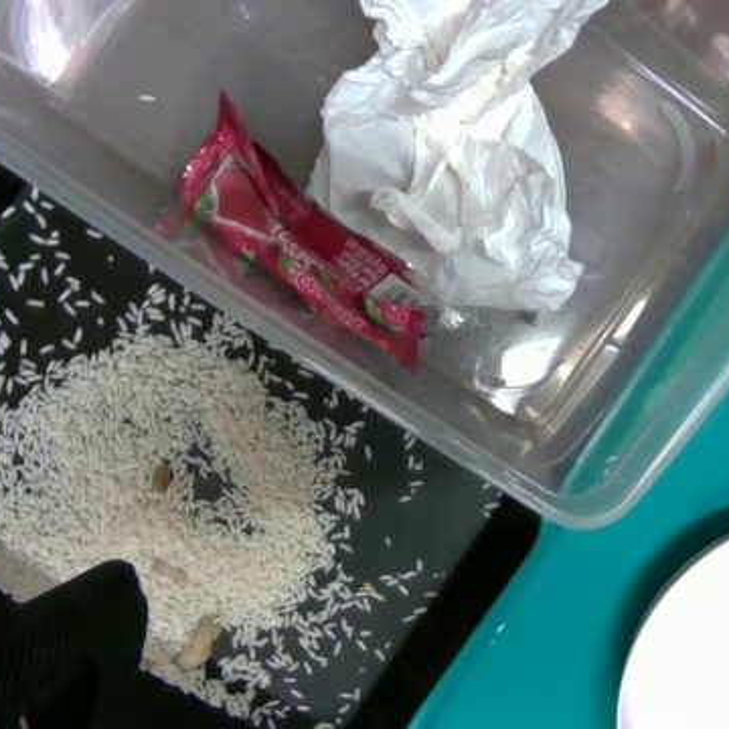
[request] Relative to the gripper, where exactly is the red sauce packet @ (241, 195): left/right, above/below, ahead/behind?
[reply] left: 3.3 in, then up: 0.8 in, then forward: 7.2 in
